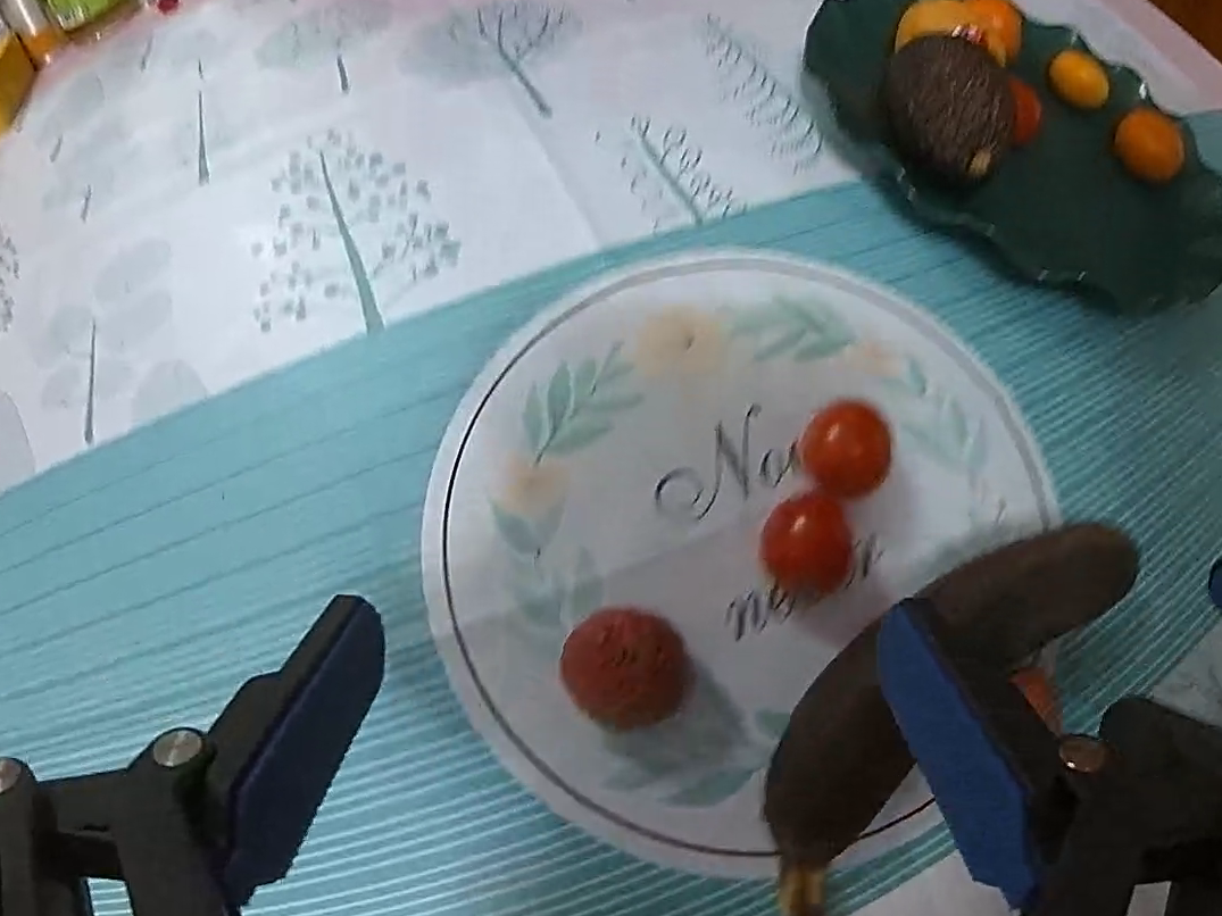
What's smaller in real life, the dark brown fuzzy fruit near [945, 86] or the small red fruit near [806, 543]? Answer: the small red fruit
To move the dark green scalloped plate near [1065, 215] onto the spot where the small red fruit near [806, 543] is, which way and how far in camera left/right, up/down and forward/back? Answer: left by 15.1 centimeters, then down by 12.3 centimeters, then back by 8.4 centimeters
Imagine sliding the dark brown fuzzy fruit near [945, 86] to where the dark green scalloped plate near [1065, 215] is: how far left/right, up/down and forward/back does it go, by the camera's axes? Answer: right by 7.5 centimeters, then down by 3.5 centimeters, then forward by 3.3 centimeters
